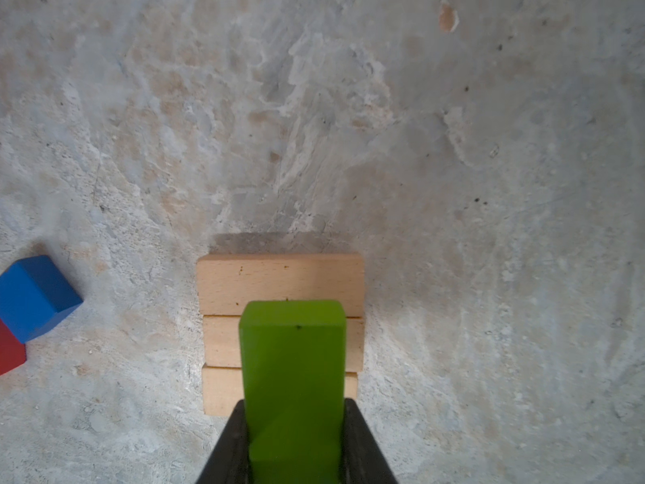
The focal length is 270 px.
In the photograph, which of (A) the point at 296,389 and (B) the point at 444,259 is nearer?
(A) the point at 296,389

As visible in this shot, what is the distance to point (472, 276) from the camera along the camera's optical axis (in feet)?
0.440

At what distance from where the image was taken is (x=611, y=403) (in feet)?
0.467

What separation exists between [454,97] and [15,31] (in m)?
0.198

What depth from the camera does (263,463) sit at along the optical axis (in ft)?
0.256

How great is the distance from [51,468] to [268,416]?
188 mm

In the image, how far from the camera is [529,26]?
0.402 feet

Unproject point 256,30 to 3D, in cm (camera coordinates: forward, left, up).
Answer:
(12.0, 2.9, 8.4)

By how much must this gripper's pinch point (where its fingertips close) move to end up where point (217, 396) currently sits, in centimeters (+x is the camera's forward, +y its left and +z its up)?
(3.4, 4.2, -1.4)

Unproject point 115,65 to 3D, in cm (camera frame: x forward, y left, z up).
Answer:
(12.0, 9.5, 7.5)

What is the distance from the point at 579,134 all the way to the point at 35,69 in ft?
0.795

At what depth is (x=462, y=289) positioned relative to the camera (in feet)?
0.442

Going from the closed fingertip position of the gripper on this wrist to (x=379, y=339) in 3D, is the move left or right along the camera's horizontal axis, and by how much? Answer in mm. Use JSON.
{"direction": "right", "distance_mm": 38}

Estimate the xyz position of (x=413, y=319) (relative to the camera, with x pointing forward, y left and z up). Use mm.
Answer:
(136, -44, -36)

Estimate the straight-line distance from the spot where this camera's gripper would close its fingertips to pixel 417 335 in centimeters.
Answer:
7.4

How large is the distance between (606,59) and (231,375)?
0.201 m

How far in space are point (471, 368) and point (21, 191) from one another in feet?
0.796

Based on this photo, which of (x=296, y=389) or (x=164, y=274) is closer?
(x=296, y=389)

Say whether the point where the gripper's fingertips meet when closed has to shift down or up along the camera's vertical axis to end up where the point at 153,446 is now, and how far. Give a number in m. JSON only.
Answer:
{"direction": "down", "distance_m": 0.055}

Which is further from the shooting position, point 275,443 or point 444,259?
point 444,259

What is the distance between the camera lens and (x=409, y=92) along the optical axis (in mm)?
124

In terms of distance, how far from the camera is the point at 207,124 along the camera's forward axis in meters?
0.124

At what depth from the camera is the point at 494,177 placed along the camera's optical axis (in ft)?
0.424

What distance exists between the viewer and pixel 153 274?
0.132m

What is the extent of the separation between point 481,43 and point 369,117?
51 millimetres
